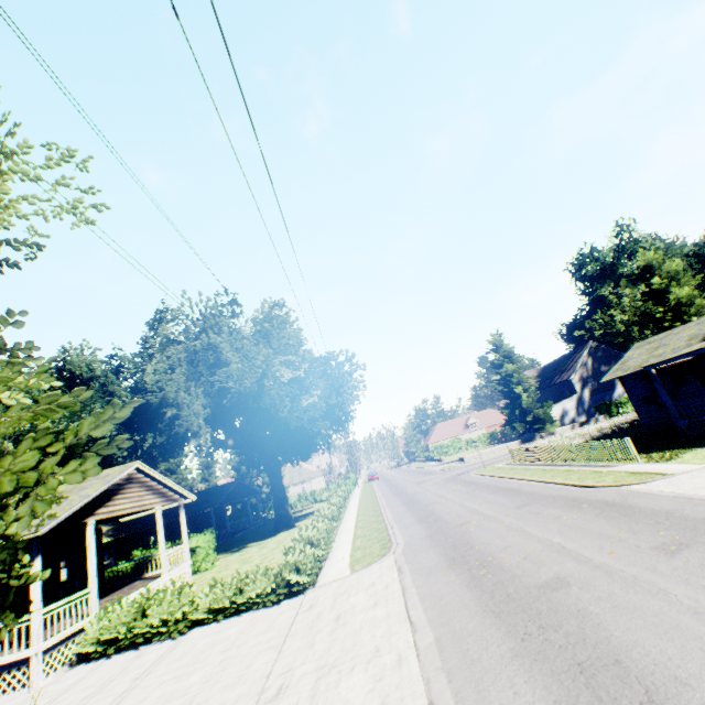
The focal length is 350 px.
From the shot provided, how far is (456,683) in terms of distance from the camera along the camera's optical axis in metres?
5.67

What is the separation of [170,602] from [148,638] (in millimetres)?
1278

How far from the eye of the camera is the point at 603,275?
56062mm

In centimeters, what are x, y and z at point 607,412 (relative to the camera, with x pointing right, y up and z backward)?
(3443, -811, -4759)

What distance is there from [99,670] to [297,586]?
247 inches

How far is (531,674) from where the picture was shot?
5.39 m

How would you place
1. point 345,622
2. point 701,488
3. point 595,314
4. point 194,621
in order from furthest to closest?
1. point 595,314
2. point 194,621
3. point 701,488
4. point 345,622

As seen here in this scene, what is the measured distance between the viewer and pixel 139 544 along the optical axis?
32.2 m

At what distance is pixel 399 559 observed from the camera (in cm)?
1315

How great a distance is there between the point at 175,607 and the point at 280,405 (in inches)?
550

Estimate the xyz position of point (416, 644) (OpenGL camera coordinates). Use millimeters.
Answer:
(1295, -5879, -7086)

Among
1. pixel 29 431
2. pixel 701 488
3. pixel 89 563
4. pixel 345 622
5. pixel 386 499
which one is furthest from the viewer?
pixel 29 431

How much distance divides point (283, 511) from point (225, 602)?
68.0 feet

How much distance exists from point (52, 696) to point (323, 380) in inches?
950

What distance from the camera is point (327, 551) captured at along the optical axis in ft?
53.2

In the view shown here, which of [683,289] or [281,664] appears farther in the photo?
[683,289]

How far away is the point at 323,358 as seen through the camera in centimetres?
3541

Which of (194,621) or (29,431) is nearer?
(194,621)

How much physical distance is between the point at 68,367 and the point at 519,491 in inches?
2058

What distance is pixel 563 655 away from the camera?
5594mm

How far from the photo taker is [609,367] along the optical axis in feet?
173

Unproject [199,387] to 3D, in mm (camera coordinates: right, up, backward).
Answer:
(-12639, -2875, -29203)

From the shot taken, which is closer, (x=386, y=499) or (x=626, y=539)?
(x=626, y=539)
